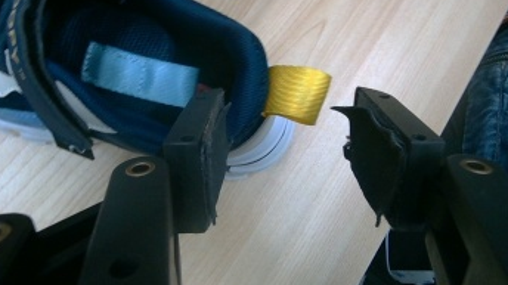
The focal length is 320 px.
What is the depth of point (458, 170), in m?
0.072
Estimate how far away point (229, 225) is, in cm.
20.9
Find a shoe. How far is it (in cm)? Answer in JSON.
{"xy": [92, 50], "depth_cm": 14.7}
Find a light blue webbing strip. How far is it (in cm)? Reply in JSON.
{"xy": [148, 79], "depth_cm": 15.3}
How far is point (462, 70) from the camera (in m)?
0.259
